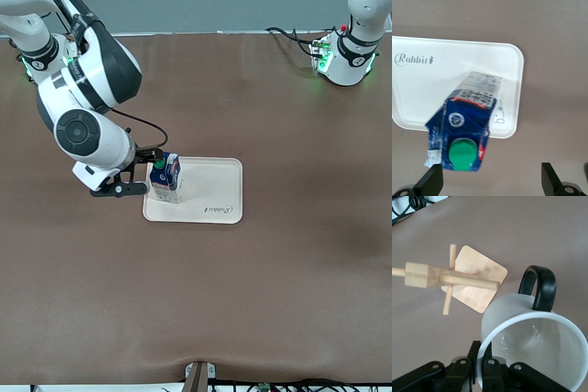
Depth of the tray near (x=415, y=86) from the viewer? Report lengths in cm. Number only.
37.9
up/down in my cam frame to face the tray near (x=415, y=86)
up
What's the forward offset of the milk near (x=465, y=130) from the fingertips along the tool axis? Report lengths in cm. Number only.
3.1
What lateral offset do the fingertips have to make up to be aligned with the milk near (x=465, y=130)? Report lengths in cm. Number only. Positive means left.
+3.2
